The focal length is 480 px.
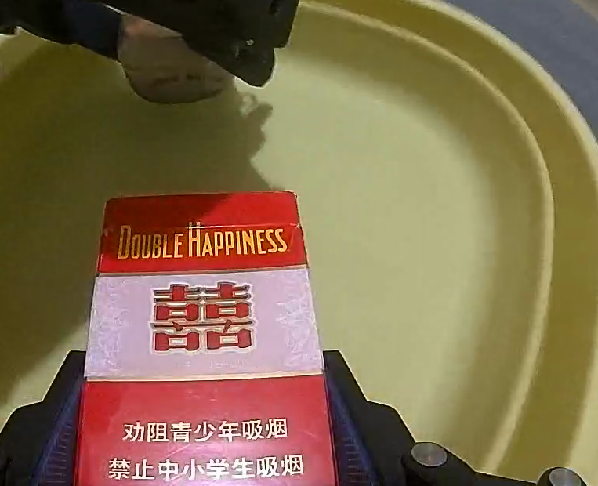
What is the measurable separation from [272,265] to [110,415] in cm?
5.7

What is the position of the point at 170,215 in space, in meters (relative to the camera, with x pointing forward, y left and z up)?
(0.135, 0.037, 0.008)

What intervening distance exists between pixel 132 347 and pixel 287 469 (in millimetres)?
46

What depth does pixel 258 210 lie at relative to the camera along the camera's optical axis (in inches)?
5.48

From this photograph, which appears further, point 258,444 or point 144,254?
point 144,254

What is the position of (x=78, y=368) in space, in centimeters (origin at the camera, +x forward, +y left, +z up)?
(10.1, 5.0, -3.0)

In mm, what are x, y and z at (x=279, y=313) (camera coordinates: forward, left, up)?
(118, 5, -17)

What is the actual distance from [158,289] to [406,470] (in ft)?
0.246

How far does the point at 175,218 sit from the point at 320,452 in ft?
0.249

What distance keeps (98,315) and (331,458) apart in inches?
2.60

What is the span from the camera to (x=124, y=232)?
13.0cm

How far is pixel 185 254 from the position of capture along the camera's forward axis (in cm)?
12.6

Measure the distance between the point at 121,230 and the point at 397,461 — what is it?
0.096m

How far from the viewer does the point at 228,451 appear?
0.096m

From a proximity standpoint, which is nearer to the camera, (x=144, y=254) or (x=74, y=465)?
(x=74, y=465)

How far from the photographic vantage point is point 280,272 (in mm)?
126

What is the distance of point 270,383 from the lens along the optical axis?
10.6cm

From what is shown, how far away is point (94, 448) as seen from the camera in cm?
9.0

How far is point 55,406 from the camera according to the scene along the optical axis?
8.4cm

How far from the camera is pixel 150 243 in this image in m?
0.128
